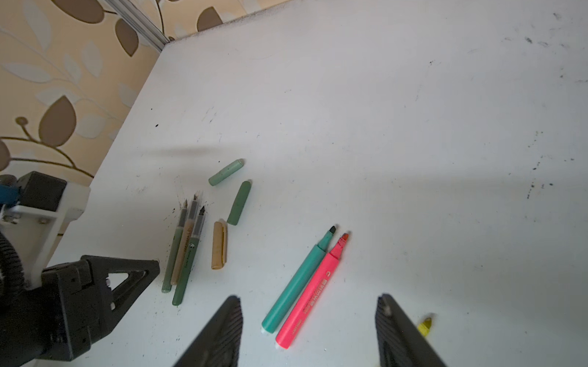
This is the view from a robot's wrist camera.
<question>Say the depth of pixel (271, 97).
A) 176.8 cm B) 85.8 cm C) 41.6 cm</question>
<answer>C)</answer>
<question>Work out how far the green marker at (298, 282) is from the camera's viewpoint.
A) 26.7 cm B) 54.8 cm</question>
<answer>A)</answer>
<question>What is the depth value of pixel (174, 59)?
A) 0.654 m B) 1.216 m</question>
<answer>A)</answer>
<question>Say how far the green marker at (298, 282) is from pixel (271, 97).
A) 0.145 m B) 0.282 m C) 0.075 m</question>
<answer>B)</answer>
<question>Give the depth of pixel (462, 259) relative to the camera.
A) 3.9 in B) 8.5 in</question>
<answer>B)</answer>
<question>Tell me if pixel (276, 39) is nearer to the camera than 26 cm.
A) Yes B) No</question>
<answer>B)</answer>
